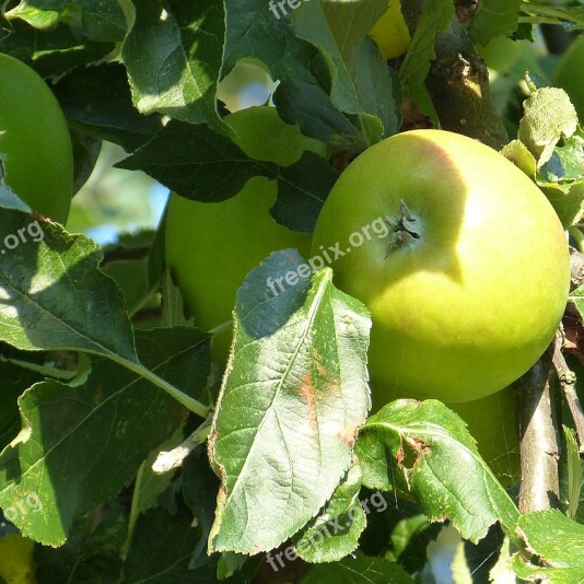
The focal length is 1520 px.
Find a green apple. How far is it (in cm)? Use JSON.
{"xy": [446, 264], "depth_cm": 43.0}
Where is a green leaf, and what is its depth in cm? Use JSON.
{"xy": [285, 406], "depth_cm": 42.9}
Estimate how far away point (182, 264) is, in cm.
51.8
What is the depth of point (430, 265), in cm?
43.1
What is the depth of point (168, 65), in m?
0.44
